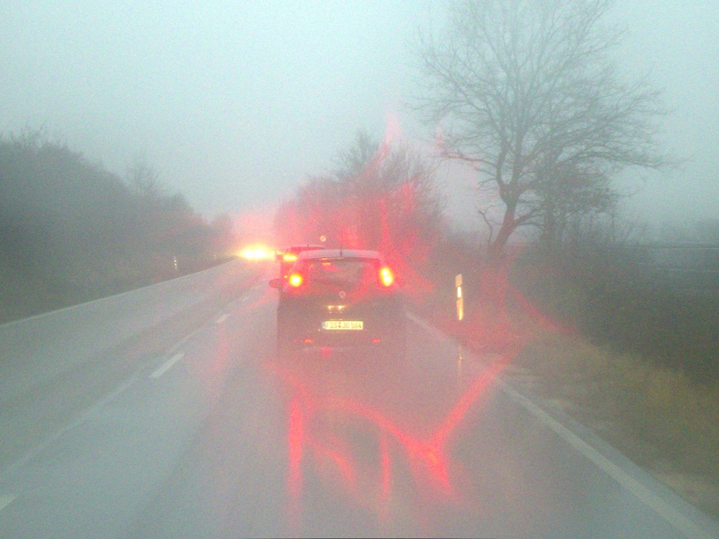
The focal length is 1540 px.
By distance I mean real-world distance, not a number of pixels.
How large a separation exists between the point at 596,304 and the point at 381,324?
14.5 metres

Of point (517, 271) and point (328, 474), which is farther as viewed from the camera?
point (517, 271)

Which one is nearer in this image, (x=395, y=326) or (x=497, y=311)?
(x=395, y=326)

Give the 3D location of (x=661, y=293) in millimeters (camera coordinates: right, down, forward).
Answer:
(5523, 433, 28185)

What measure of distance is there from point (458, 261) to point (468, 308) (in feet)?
2.96

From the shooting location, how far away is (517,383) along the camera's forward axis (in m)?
17.7

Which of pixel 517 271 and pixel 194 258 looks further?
pixel 194 258

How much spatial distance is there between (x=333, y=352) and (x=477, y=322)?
10.7 m

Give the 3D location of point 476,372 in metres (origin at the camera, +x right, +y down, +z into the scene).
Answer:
(2.20, 1.93, 29.04)

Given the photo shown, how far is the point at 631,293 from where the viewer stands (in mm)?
31662

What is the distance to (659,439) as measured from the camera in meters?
12.2

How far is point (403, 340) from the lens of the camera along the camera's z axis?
18683 mm

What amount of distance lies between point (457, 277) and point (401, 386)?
10.6 metres

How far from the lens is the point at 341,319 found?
61.2 feet

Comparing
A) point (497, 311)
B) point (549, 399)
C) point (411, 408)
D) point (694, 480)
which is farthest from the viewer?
point (497, 311)

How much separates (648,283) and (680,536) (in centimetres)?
2431

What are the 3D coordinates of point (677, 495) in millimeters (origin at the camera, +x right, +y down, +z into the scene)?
(2004, 1414, 9710)

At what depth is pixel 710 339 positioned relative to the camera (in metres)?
23.5

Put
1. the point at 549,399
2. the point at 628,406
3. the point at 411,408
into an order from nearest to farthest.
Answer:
1. the point at 628,406
2. the point at 549,399
3. the point at 411,408

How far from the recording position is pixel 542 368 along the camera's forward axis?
61.5 feet

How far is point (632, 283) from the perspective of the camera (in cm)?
3236

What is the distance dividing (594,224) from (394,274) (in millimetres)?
21625

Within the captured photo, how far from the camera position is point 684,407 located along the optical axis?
13.8m
